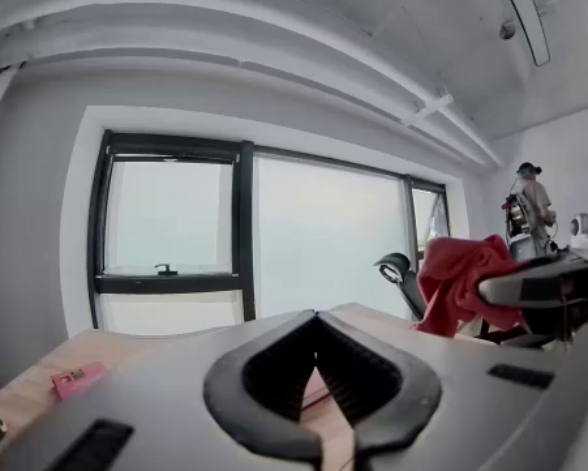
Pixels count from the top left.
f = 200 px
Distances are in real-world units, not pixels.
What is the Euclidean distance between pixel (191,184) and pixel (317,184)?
91.7 centimeters.
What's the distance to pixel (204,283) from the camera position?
112.2 centimeters.
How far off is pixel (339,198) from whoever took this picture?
158.1 centimeters.
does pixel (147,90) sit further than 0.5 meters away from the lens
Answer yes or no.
Yes.
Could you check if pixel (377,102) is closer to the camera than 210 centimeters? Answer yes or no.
Yes.
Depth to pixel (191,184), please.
115.3 centimeters.
